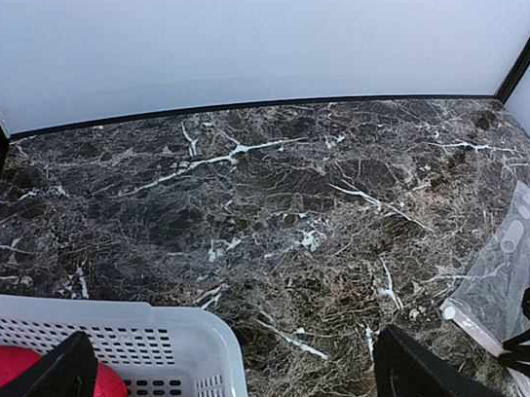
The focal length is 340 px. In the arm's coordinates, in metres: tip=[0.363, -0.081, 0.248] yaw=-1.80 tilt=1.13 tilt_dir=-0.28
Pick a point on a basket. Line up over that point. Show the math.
Basket: at (174, 356)
Where the gripper would land: (214, 387)
Offset right in the picture ≈ -0.033 m
Offset up in the picture ≈ 0.030 m
Picture right, in the arm's axes = (cos(yaw), sin(yaw)) = (cos(-1.80), sin(-1.80)) = (-0.227, -0.974)
Picture up, in the arm's axes = (-sin(yaw), cos(yaw)) = (0.974, -0.227)
Move = offset right × picture right + offset up × picture up = -0.033 × (-0.227, -0.974) + 0.030 × (0.974, -0.227) = (0.037, 0.025) m
Target = tip + move = (0.363, -0.081) + (0.037, 0.025) = (0.400, -0.056) m
Distance to move = √(0.037² + 0.025²) = 0.045 m
Already lined up (within 0.02 m)? 0.045 ≥ 0.02, so no
